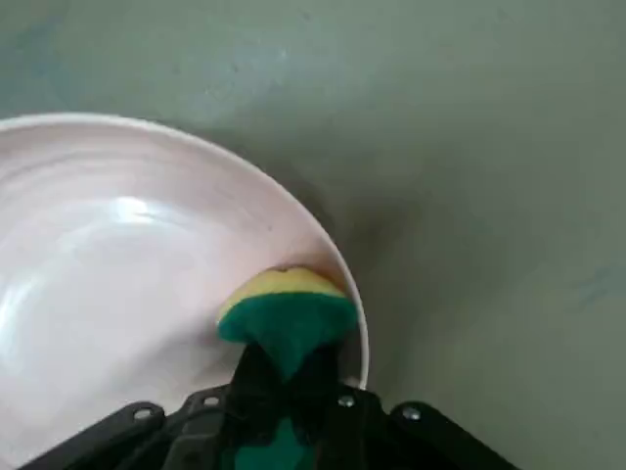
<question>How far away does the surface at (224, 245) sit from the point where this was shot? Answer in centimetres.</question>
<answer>About 15.7 centimetres from the camera.</answer>
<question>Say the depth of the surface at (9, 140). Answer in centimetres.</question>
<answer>Roughly 12.7 centimetres.</answer>
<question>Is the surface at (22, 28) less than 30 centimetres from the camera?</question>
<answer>Yes</answer>
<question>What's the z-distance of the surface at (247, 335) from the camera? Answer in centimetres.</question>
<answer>The surface at (247, 335) sits about 13.5 centimetres away.</answer>
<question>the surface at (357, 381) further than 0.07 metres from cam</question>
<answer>Yes</answer>
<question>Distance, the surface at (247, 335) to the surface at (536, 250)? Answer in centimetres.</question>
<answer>They're about 13.5 centimetres apart.</answer>
